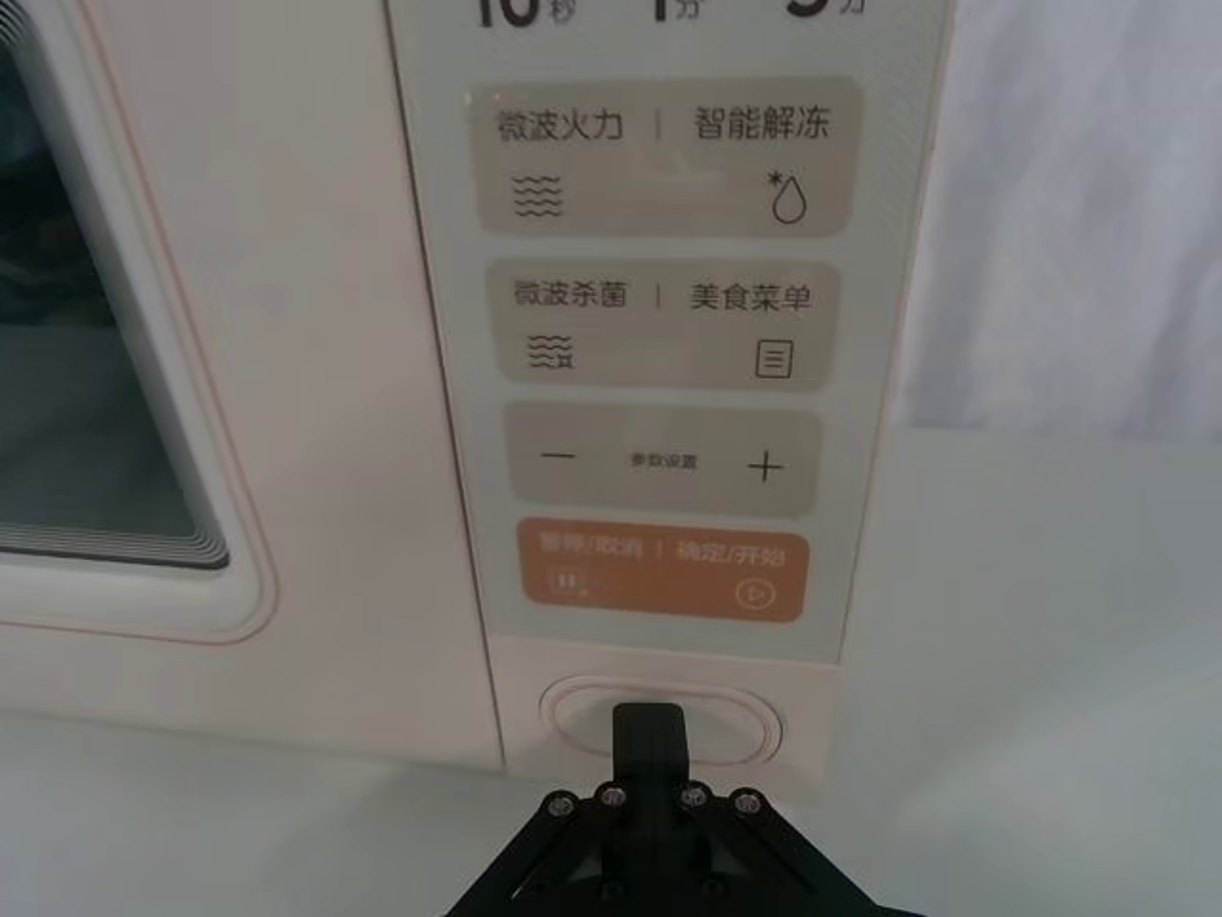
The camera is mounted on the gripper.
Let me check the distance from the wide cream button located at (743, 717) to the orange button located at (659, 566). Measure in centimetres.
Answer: roughly 4.8 cm
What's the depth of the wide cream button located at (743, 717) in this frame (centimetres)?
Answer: roughly 17.4 cm
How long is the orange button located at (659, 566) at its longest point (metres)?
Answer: roughly 0.059 m
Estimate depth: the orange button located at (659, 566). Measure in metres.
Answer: roughly 0.153 m
